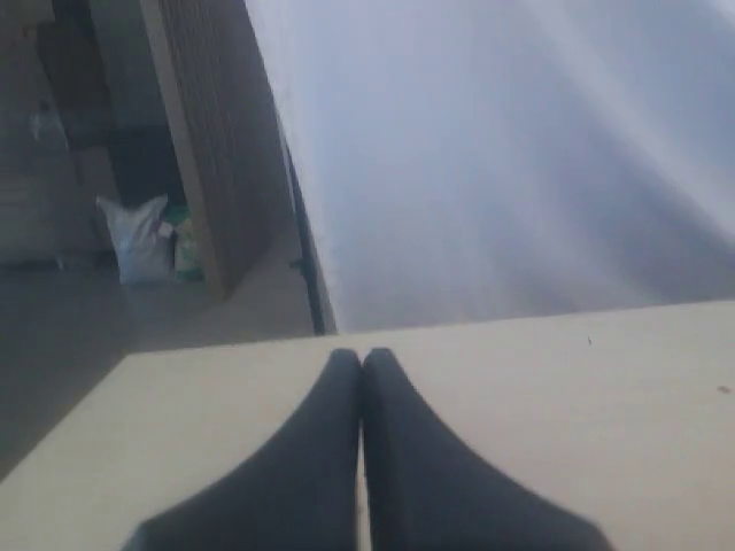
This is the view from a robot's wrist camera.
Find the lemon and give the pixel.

I don't see the lemon anywhere in the frame.

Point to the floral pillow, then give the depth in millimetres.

I don't see the floral pillow anywhere in the frame.

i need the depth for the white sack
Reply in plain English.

About 2780 millimeters from the camera.

